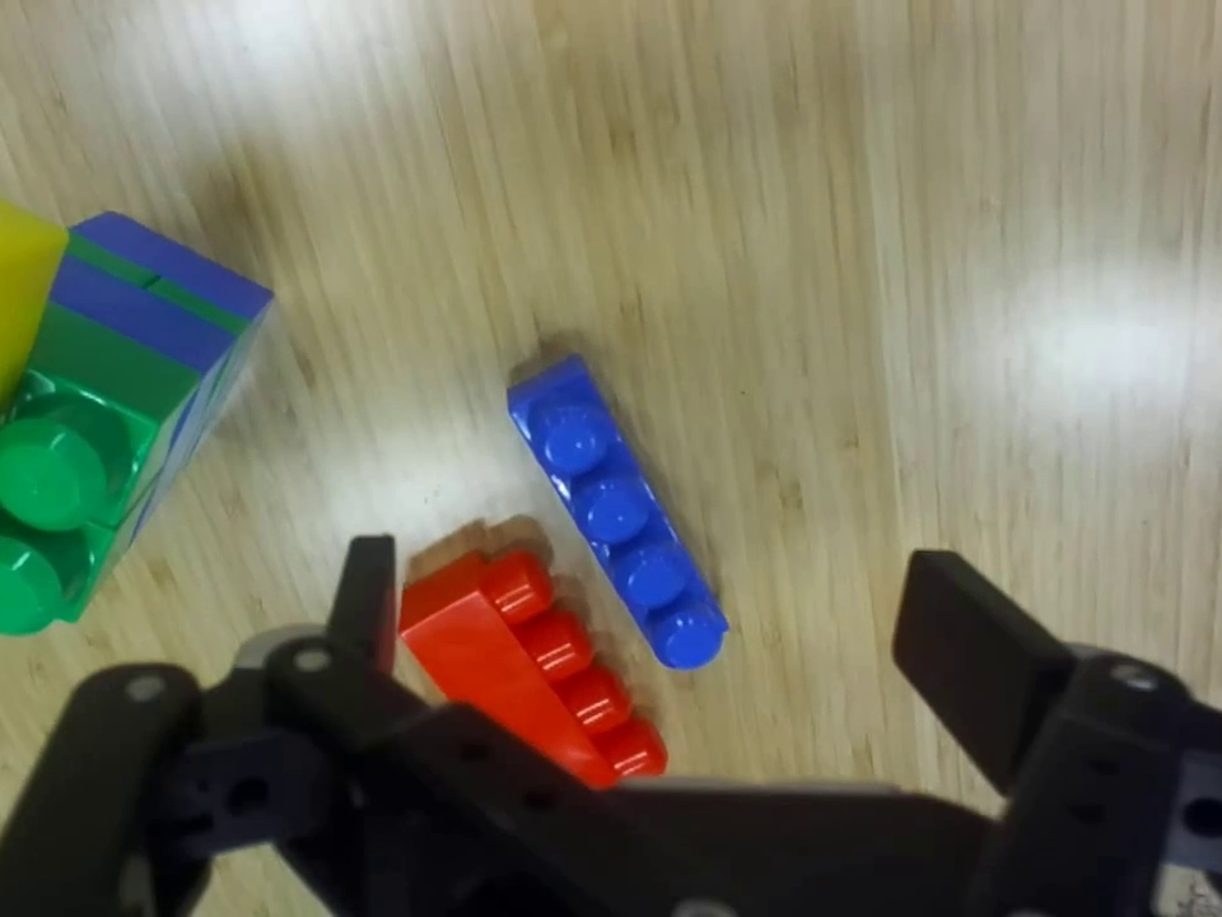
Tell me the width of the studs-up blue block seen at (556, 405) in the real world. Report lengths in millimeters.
28mm
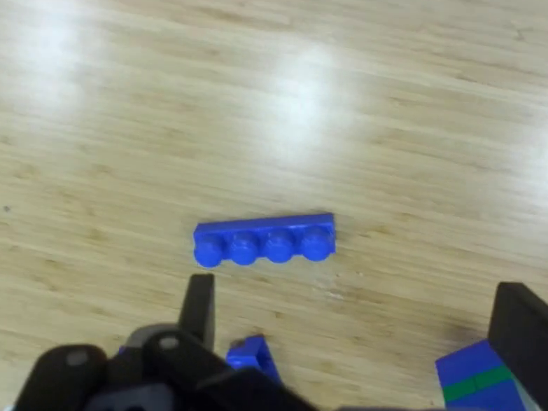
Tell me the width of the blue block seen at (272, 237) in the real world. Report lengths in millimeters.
35mm
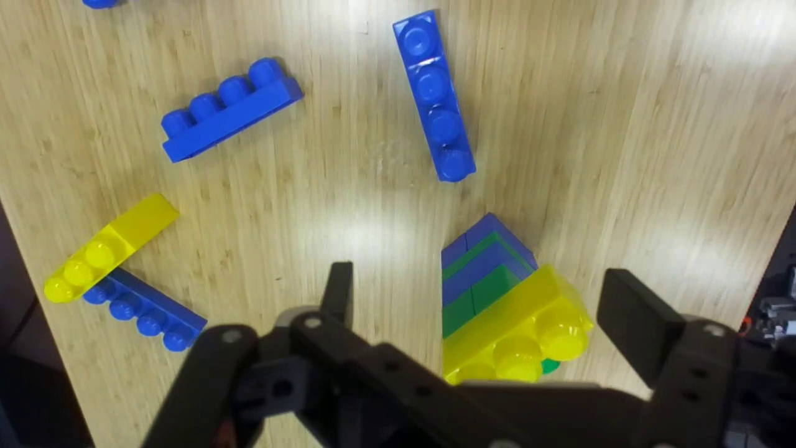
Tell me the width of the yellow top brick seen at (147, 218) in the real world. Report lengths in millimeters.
30mm
